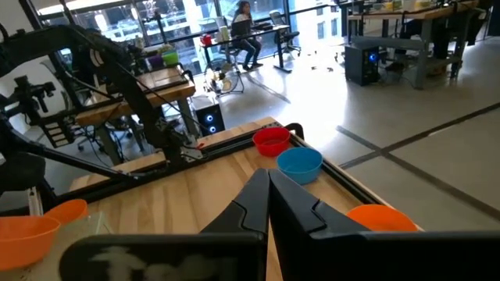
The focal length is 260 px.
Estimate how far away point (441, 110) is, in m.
2.548
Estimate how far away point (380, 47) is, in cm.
337.2
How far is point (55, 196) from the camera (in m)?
0.709
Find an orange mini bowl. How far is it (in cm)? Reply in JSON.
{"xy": [39, 226], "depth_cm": 43.8}
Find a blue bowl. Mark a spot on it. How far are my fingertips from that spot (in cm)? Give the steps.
Where the fingertips would meet: pixel (273, 182), depth ≈ 10.9 cm
Blue bowl: pixel (299, 161), depth ≈ 70.4 cm
Forward = object depth − fingertip depth = 70.4 − 10.9 = 59.5 cm
Right of the fingertips ≈ 12.9 cm
Down from the fingertips ≈ 4.3 cm
Total distance = √(forward² + right² + down²) = √(59.5² + 12.9² + 4.3²) = 61.0 cm
